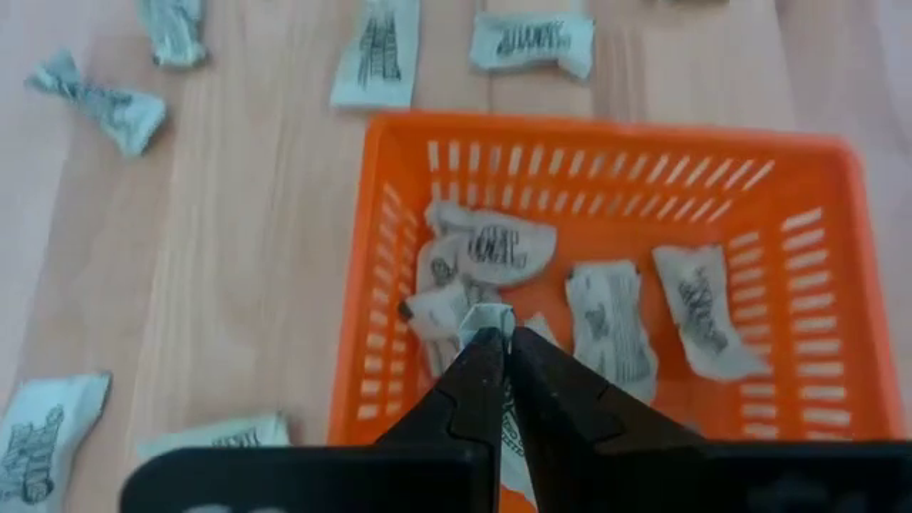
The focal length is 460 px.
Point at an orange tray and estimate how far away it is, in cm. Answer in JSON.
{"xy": [812, 193], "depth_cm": 14.8}
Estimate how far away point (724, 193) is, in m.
0.166
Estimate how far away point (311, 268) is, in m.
0.190
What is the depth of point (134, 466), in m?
0.171
